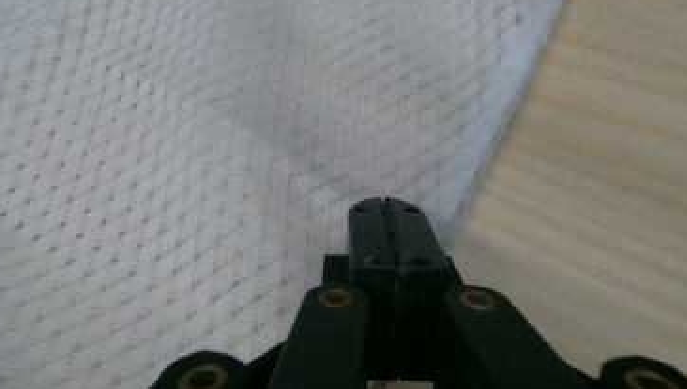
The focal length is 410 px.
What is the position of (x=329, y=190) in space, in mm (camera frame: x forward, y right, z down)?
(144, -5, -1)

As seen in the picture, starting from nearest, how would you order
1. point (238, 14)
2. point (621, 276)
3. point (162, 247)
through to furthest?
point (621, 276) < point (162, 247) < point (238, 14)

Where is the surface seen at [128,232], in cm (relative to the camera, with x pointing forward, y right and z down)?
(14.7, -7.8, 1.4)

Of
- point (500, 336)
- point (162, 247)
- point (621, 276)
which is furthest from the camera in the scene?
point (162, 247)

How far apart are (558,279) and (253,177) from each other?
0.11m

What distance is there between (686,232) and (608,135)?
0.124 ft

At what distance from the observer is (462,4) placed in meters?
0.16

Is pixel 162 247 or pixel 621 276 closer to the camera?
pixel 621 276

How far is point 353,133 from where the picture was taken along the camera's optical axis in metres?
0.16

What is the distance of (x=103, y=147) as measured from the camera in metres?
0.16

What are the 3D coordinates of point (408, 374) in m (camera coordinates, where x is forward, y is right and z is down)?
(0.081, 0.013, 0.036)

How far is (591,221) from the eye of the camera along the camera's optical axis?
0.426 feet

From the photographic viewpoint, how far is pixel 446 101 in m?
0.15

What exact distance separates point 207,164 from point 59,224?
5.9 centimetres

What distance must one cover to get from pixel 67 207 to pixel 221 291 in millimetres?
71

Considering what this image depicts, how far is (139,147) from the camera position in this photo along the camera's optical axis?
0.521 ft

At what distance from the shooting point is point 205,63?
0.543 ft

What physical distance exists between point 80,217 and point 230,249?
0.195 ft

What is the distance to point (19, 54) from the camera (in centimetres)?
17.1

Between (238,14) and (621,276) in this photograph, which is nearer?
(621,276)

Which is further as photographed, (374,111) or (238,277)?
(374,111)

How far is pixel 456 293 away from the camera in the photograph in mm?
73

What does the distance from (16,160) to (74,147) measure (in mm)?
22
